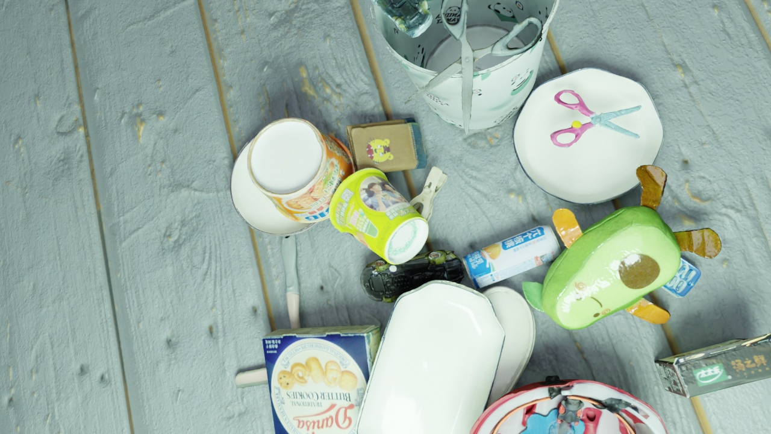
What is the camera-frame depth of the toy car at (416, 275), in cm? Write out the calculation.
Edge pixels: (363, 288), (461, 260)
True size across the line of sight ≈ 15.4 cm
Apparent size = √((461 − 363)² + (288 − 260)²) = 102 px
Focal length ≈ 550 px
Distance = focal length × true size / apparent size = 550 × 15.4 / 102 = 83.0 cm
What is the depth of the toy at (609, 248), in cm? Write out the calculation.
Edge pixels: (667, 175), (554, 322)
True size across the line of sight ≈ 24.5 cm
Apparent size = √((667 − 554)² + (322 − 175)²) = 185 px
Distance = focal length × true size / apparent size = 550 × 24.5 / 185 = 72.8 cm
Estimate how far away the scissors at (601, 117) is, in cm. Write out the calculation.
Edge pixels: (552, 132), (639, 137)
True size across the line of sight ≈ 12.4 cm
Apparent size = √((639 − 552)² + (137 − 132)²) = 87 px
Distance = focal length × true size / apparent size = 550 × 12.4 / 87 = 78.4 cm
